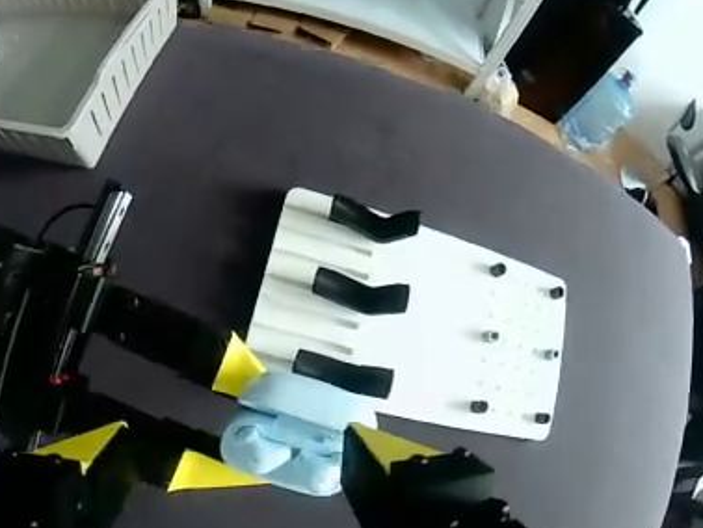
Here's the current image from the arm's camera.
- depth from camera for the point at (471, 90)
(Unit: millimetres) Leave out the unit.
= 1445
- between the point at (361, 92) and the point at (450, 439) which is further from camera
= point at (361, 92)
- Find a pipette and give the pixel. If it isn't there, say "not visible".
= not visible
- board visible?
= Yes
